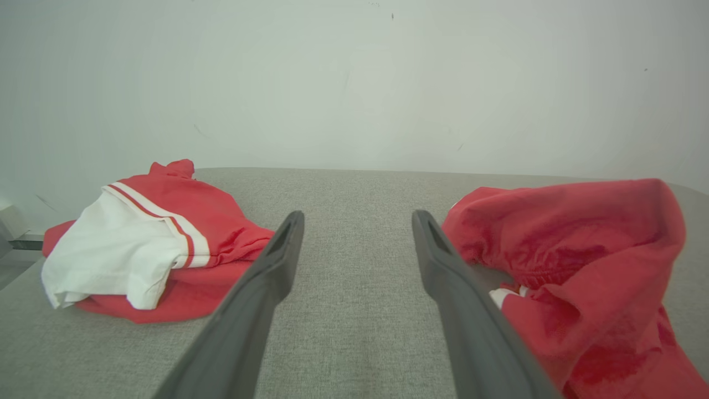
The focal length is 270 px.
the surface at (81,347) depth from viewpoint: 18.7cm.
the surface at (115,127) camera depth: 58.9cm.
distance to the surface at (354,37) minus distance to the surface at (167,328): 32.0cm.
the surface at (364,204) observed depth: 35.2cm.
